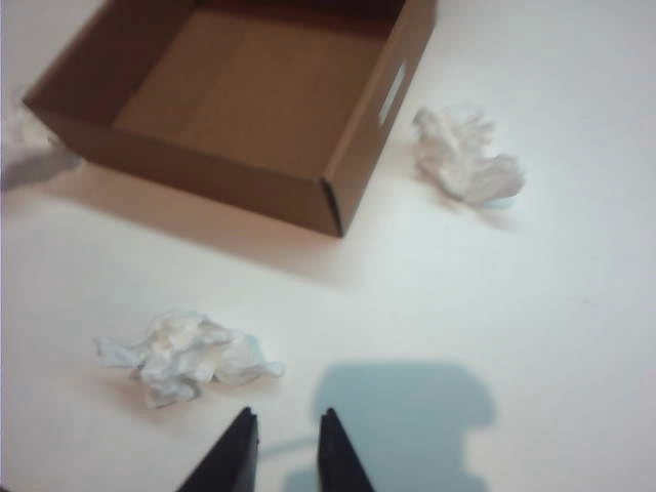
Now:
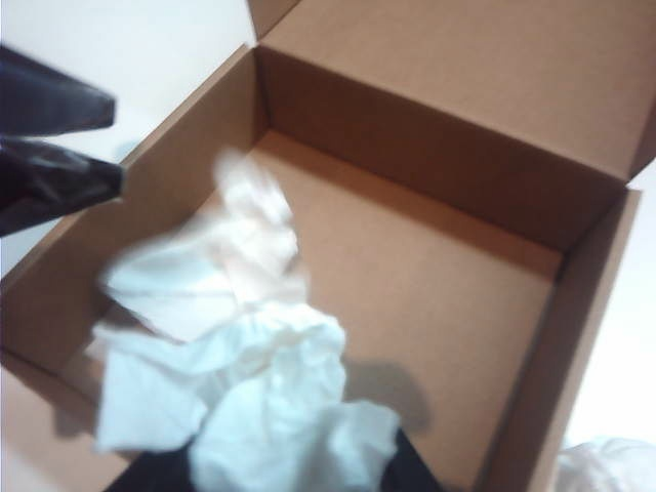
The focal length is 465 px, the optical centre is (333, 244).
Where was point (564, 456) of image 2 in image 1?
[417, 128]
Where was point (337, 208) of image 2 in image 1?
[267, 33]
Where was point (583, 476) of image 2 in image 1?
[425, 130]
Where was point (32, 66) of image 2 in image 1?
moved
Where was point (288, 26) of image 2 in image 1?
out of view
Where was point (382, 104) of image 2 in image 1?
out of view
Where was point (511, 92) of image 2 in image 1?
out of view
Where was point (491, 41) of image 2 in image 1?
out of view
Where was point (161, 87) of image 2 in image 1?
out of view
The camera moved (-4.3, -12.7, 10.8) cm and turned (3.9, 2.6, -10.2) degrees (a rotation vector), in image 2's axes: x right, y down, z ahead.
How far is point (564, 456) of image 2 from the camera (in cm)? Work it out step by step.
In image 1: (417, 128)
Lens distortion: small
Corrected for the turn = (417, 128) rotated by (-3.9, -2.6, 10.2) degrees = (410, 176)
Parallax in y = 176 - 456 = -280 px
Pixels from centre = 176 - 244 = -68 px
Depth = (focal length · move down - pixels from centre · move ahead) / parallax = (465 · (-12.7) - (-68) · 10.8) / (-280) = (-5905.5 - (-734.4)) / (-280) = -5171.1 / (-280) = 18.5 cm
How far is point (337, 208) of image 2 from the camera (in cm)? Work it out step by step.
In image 1: (267, 33)
Lens distortion: small
Corrected for the turn = (267, 33) rotated by (-3.9, -2.6, 10.2) degrees = (283, 59)
Parallax in y = 59 - 208 = -149 px
Pixels from centre = 59 - 244 = -185 px
Depth = (focal length · move down - pixels from centre · move ahead) / parallax = (465 · (-12.7) - (-185) · 10.8) / (-149) = (-5905.5 - (-1998)) / (-149) = -3907.5 / (-149) = 26.2 cm
